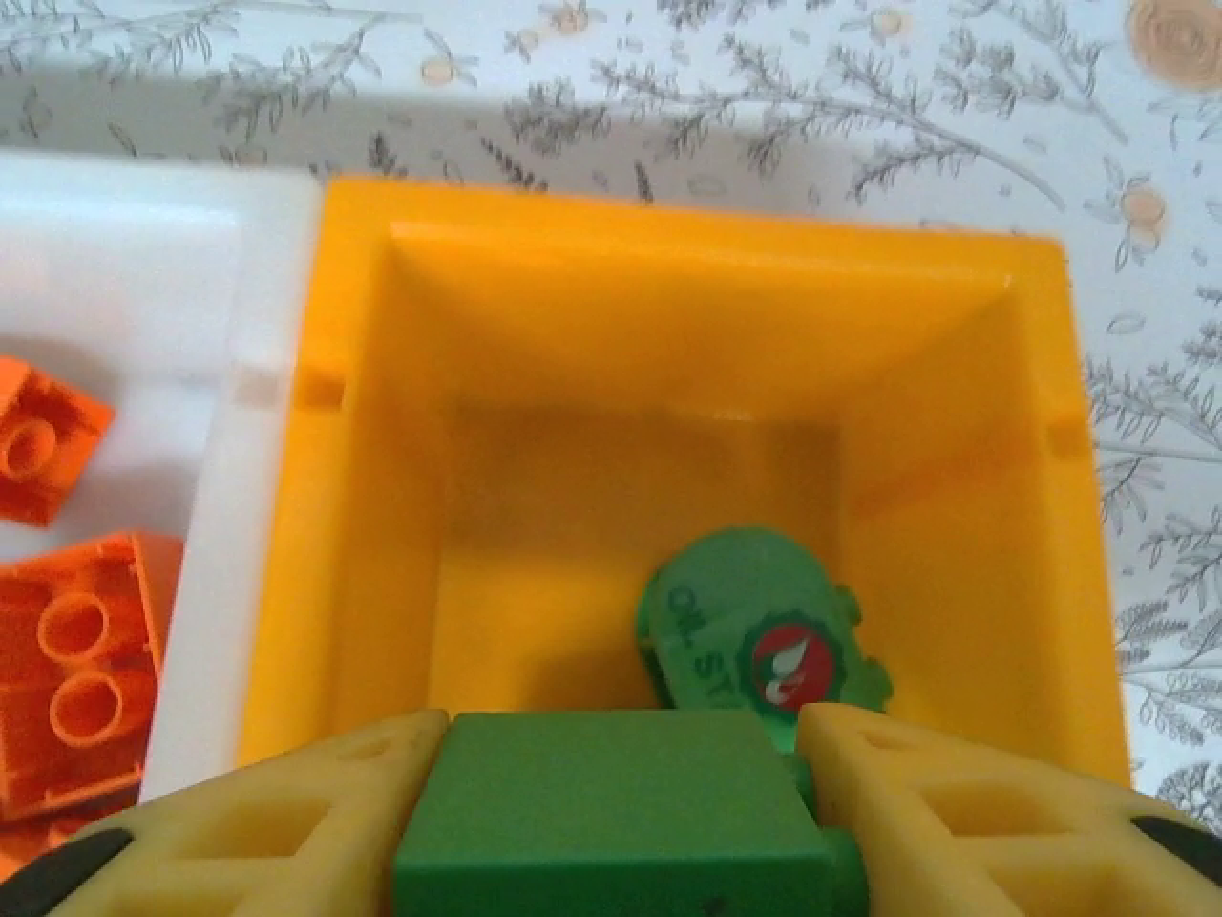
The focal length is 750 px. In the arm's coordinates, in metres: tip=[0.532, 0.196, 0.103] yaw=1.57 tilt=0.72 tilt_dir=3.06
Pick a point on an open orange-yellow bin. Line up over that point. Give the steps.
Open orange-yellow bin: pixel (363, 478)
Where the gripper would land: (626, 742)
Offset right in the image ≈ -0.037 m
Offset up in the image ≈ 0.036 m
Image right, in the arm's axes = (cos(yaw), sin(yaw)) = (cos(1.57), sin(1.57)) = (0.001, 1.000)
Image up, in the arm's axes = (-sin(yaw), cos(yaw)) = (-1.000, 0.001)
Move = offset right × image right + offset up × image up = -0.037 × (0.001, 1.000) + 0.036 × (-1.000, 0.001) = (-0.036, -0.037) m
New position = tip + move = (0.532, 0.196) + (-0.036, -0.037) = (0.496, 0.159) m
Length of the move = √((-0.036)² + (-0.037)²) = 0.052 m
Already lined up (within 0.02 m)? 0.052 ≥ 0.02, so no
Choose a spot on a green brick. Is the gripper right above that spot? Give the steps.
Green brick: pixel (611, 810)
Where the gripper would land: (626, 742)
Offset right in the image ≈ -0.003 m
Offset up in the image ≈ -0.004 m
Image right, in the arm's axes = (cos(yaw), sin(yaw)) = (cos(1.57), sin(1.57)) = (0.001, 1.000)
Image up, in the arm's axes = (-sin(yaw), cos(yaw)) = (-1.000, 0.001)
Move = offset right × image right + offset up × image up = -0.003 × (0.001, 1.000) + (-0.004) × (-1.000, 0.001) = (0.004, -0.003) m
New position = tip + move = (0.532, 0.196) + (0.004, -0.003) = (0.536, 0.193) m
Length of the move = √(0.004² + (-0.003)²) = 0.005 m
Lined up (within 0.02 m)? 0.005 < 0.02, so yes
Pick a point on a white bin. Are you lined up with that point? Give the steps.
White bin: pixel (117, 247)
Where the gripper would land: (626, 742)
Offset right in the image ≈ -0.075 m
Offset up in the image ≈ 0.071 m
Image right, in the arm's axes = (cos(yaw), sin(yaw)) = (cos(1.57), sin(1.57)) = (0.001, 1.000)
Image up, in the arm's axes = (-sin(yaw), cos(yaw)) = (-1.000, 0.001)
Move = offset right × image right + offset up × image up = -0.075 × (0.001, 1.000) + 0.071 × (-1.000, 0.001) = (-0.071, -0.075) m
New position = tip + move = (0.532, 0.196) + (-0.071, -0.075) = (0.461, 0.121) m
Length of the move = √((-0.071)² + (-0.075)²) = 0.103 m
Lined up (within 0.02 m)? 0.103 ≥ 0.02, so no
